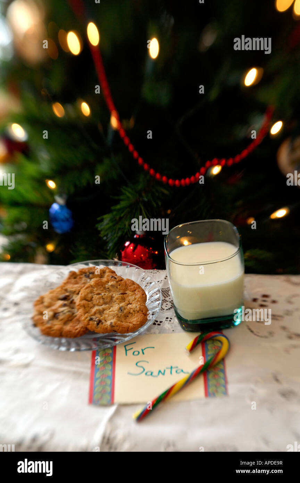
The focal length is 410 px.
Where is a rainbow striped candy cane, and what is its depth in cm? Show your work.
Pixel: (192, 374)
Opposite edges: (137, 420), (225, 335)
Span in the image = sqrt((225 - 137)**2 + (420 - 335)**2) = 122 px
Real span ~ 12.0 cm
Depth = focal length * real span / span in the image = 410 * 12.0 / 122 = 40.3 cm
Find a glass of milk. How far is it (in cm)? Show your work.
Pixel: (206, 273)
Opposite edges: (201, 221), (209, 330)
Span in the image = sqrt((209 - 201)**2 + (330 - 221)**2) = 109 px
Real span ~ 11.5 cm
Depth = focal length * real span / span in the image = 410 * 11.5 / 109 = 43.3 cm
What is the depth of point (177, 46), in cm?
51.1
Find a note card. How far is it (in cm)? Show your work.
Pixel: (153, 370)
Opposite edges: (91, 375), (224, 364)
Span in the image = sqrt((224 - 91)**2 + (375 - 364)**2) = 133 px
Real span ~ 13.4 cm
Depth = focal length * real span / span in the image = 410 * 13.4 / 133 = 41.3 cm
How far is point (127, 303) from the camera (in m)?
0.458
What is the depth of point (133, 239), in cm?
54.3
